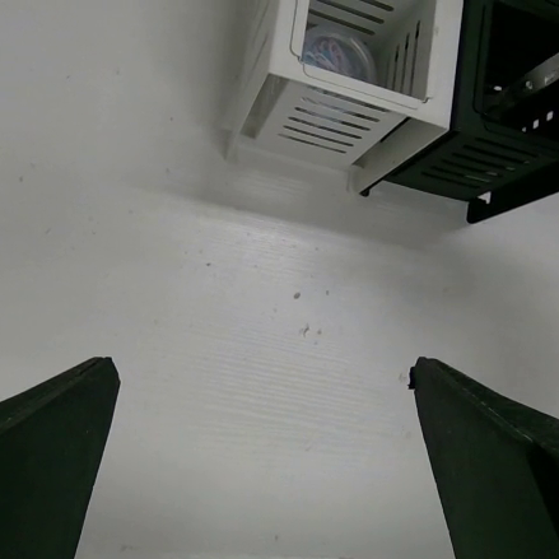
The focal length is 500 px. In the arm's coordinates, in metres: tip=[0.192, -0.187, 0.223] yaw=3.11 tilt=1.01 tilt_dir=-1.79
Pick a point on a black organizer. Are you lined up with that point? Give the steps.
Black organizer: at (518, 158)
Going straight down, the gripper lands at: (193, 365)
Offset right in the picture ≈ 0.195 m
Offset up in the picture ≈ 0.130 m
Picture right, in the arm's axes = (cos(yaw), sin(yaw)) = (cos(3.11), sin(3.11)) = (-1.000, 0.032)
Picture up, in the arm's axes = (-sin(yaw), cos(yaw)) = (-0.032, -1.000)
Move = offset right × picture right + offset up × picture up = 0.195 × (-1.000, 0.032) + 0.130 × (-0.032, -1.000) = (-0.199, -0.124) m
Target = tip + move = (0.192, -0.187) + (-0.199, -0.124) = (-0.007, -0.311) m
Distance to move = √((-0.199)² + (-0.124)²) = 0.234 m
Lined up (within 0.02 m)? 0.234 ≥ 0.02, so no
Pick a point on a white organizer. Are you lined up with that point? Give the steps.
White organizer: at (303, 113)
Going straight down, the gripper lands at: (193, 365)
Offset right in the picture ≈ 0.054 m
Offset up in the picture ≈ 0.148 m
Picture right, in the arm's axes = (cos(yaw), sin(yaw)) = (cos(3.11), sin(3.11)) = (-1.000, 0.032)
Picture up, in the arm's axes = (-sin(yaw), cos(yaw)) = (-0.032, -1.000)
Move = offset right × picture right + offset up × picture up = 0.054 × (-1.000, 0.032) + 0.148 × (-0.032, -1.000) = (-0.059, -0.146) m
Target = tip + move = (0.192, -0.187) + (-0.059, -0.146) = (0.133, -0.333) m
Distance to move = √((-0.059)² + (-0.146)²) = 0.157 m
Lined up (within 0.02 m)? 0.157 ≥ 0.02, so no
